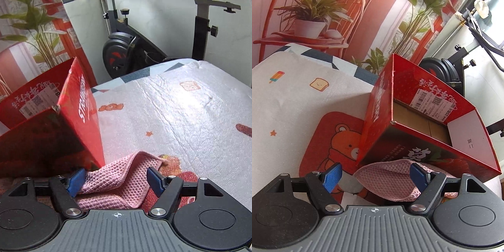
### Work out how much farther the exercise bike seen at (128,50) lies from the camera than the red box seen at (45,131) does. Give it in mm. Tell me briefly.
by 722 mm

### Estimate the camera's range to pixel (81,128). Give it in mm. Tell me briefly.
Roughly 154 mm from the viewpoint.

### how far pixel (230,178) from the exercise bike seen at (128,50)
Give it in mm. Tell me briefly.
It's about 899 mm.

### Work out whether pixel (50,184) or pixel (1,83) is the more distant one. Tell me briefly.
Pixel (1,83) is farther.

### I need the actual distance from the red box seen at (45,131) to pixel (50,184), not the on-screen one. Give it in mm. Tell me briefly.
I'd say 61 mm.

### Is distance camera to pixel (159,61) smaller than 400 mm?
no

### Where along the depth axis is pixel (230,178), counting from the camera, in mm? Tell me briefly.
It's roughly 140 mm from the lens.

